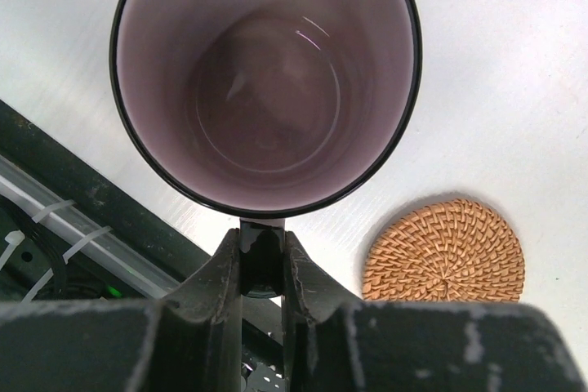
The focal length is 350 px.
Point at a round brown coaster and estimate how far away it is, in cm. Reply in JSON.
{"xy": [447, 255], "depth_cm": 20.8}
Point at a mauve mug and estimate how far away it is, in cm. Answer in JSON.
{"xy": [266, 86], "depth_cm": 17.0}
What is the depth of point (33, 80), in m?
0.188
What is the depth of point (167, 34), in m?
0.128
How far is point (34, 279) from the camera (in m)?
0.201
